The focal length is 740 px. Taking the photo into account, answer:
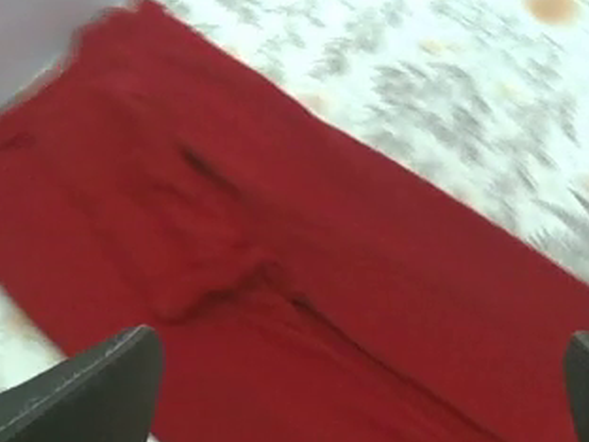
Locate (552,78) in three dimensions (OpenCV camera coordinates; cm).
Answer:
(19.2, -10.6, 54.1)

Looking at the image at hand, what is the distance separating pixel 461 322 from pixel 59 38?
34.9cm

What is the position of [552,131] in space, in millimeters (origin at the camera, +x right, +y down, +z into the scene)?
(185, -64, 520)

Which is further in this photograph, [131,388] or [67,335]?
[67,335]

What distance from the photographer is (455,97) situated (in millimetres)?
536

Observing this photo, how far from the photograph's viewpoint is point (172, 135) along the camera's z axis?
503mm

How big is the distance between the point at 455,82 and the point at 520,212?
0.113m

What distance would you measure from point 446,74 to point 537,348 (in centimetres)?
21.8

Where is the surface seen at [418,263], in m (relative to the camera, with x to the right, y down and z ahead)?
(0.080, 0.027, 0.470)

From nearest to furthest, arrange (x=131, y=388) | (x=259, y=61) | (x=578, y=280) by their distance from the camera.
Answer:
(x=131, y=388) < (x=578, y=280) < (x=259, y=61)

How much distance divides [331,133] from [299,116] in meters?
0.026

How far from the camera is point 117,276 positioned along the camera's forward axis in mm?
472

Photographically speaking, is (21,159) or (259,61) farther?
(259,61)

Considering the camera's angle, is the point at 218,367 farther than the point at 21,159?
No

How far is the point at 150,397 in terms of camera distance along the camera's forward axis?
0.149 metres

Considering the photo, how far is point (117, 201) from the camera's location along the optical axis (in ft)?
1.607

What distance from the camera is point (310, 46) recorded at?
563 mm

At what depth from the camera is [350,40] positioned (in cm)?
56.4

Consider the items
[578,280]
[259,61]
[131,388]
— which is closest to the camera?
[131,388]

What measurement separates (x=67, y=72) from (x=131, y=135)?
8.8cm

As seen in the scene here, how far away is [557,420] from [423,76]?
264mm

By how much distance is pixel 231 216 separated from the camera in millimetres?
482

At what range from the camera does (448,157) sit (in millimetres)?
514
